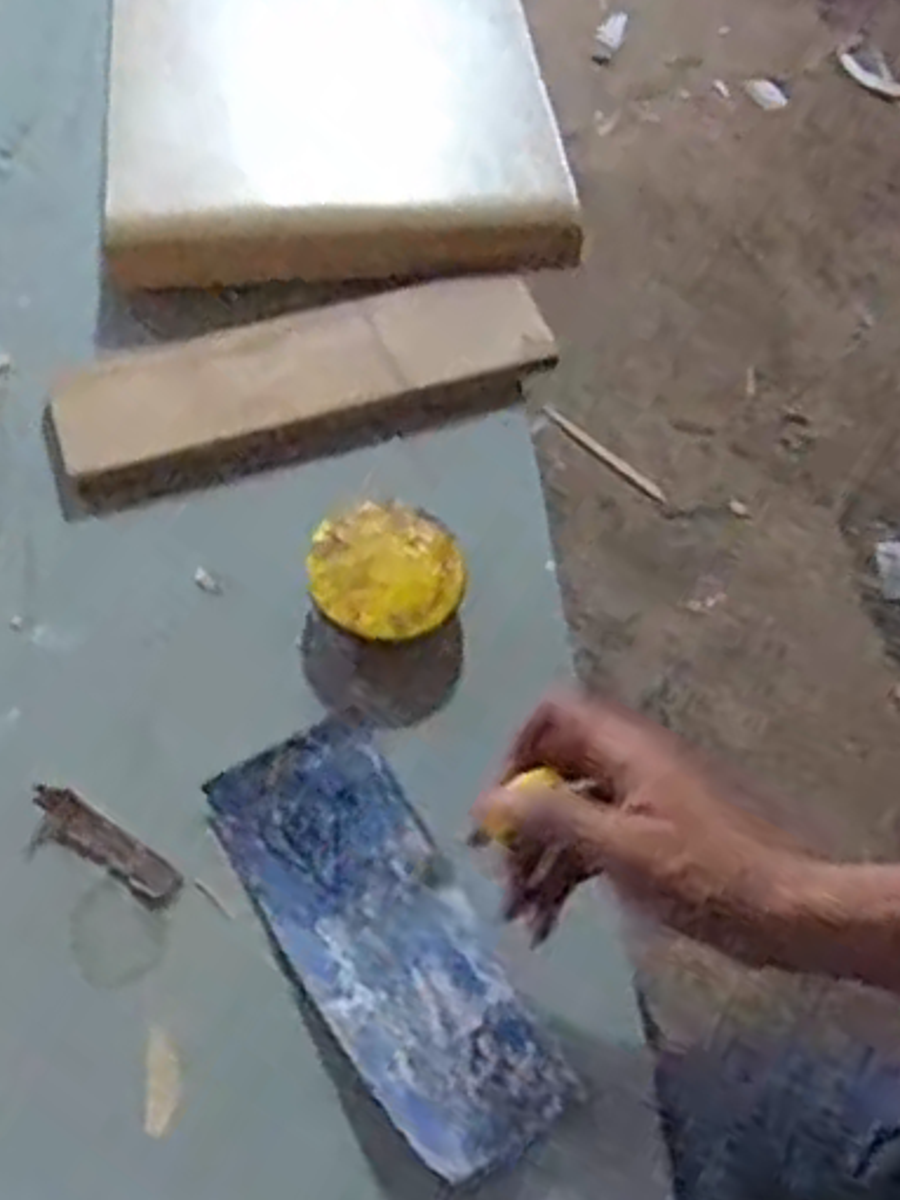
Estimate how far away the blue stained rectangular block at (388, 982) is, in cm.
60.7
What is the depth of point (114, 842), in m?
0.626
